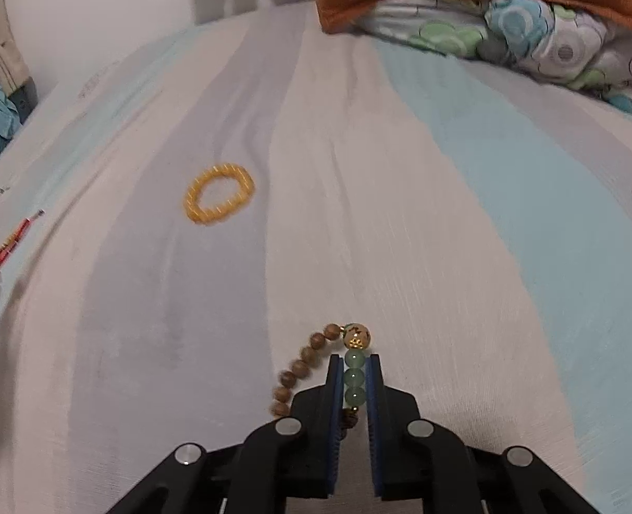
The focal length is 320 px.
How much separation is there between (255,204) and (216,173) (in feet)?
0.211

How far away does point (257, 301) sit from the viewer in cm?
17.9

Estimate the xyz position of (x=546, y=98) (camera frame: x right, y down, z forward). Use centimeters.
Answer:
(34.0, -25.9, 35.7)

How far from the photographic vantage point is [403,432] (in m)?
0.068

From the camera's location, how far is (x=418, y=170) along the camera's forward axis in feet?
0.786

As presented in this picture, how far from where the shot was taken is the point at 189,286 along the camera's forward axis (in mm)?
193

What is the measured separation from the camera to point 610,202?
7.55 inches

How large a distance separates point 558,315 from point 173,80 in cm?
70.0

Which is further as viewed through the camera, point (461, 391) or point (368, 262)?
point (368, 262)

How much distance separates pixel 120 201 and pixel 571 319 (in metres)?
0.376

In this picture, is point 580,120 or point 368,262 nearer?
point 368,262

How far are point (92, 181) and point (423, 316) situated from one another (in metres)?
0.387

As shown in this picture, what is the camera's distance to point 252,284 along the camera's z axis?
0.187 m

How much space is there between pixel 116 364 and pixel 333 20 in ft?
2.394

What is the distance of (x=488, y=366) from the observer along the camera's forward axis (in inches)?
5.34

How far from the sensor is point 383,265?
7.22 inches

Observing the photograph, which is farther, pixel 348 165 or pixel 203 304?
pixel 348 165

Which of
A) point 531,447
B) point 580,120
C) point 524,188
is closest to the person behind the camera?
point 531,447

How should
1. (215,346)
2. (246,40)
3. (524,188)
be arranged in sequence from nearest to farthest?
(215,346) < (524,188) < (246,40)

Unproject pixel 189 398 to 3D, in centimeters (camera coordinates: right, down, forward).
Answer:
(-6.9, 7.2, 14.9)

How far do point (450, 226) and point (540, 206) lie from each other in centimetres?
8.4

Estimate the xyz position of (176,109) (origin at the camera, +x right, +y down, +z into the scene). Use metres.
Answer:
(-0.214, -0.222, 0.415)

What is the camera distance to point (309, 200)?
0.227 metres
